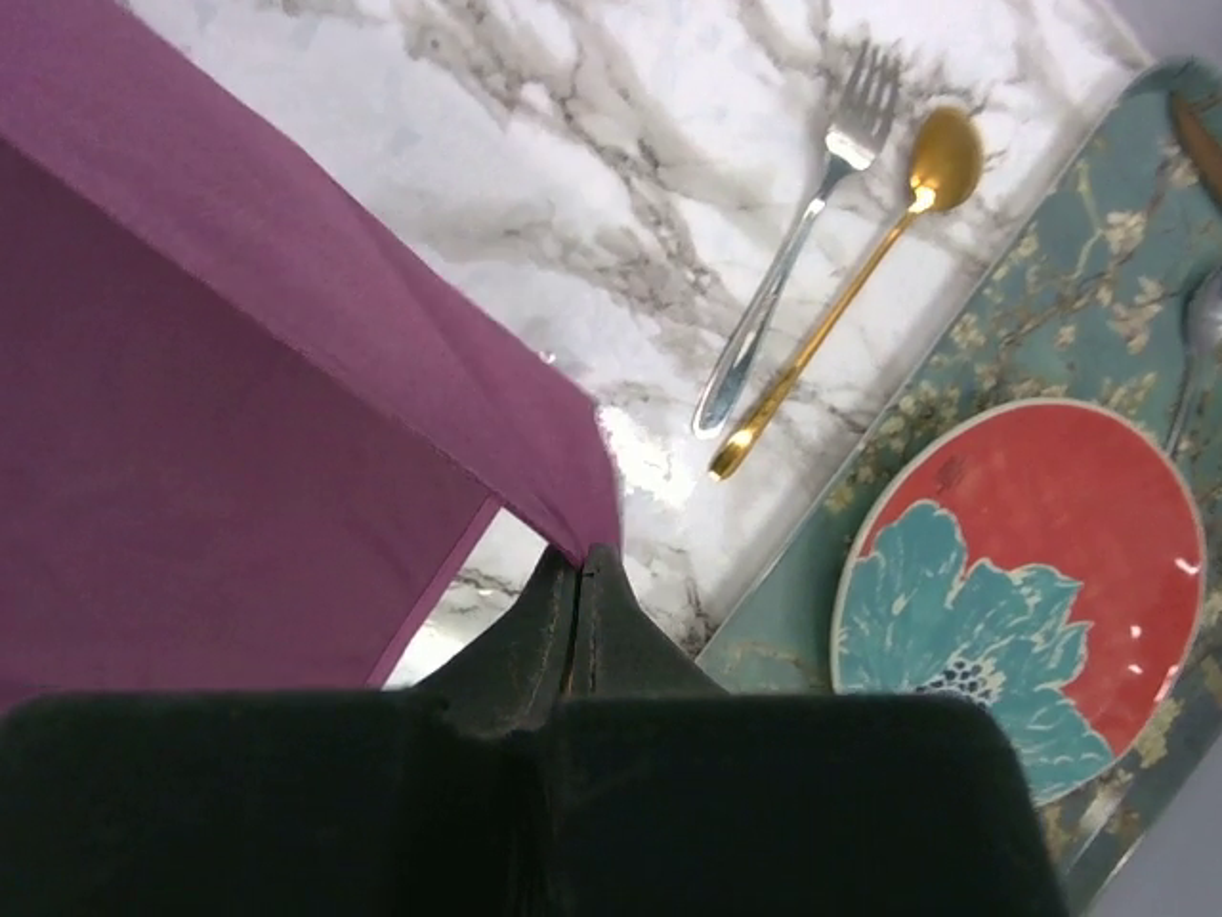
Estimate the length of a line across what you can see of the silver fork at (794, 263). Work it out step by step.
Real size ≈ 18.9 cm
Opposite edges: (715, 435), (890, 57)
Apparent size = √((890 − 715)² + (435 − 57)²) = 417 px
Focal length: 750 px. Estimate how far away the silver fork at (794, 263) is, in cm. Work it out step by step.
Depth = focal length × real size / apparent size = 750 × 18.9 / 417 = 34.0 cm
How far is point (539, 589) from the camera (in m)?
0.119
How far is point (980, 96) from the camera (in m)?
0.352
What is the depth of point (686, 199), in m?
0.327
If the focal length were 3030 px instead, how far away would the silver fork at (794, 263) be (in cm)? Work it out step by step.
Depth = focal length × real size / apparent size = 3030 × 18.9 / 417 = 137.3 cm
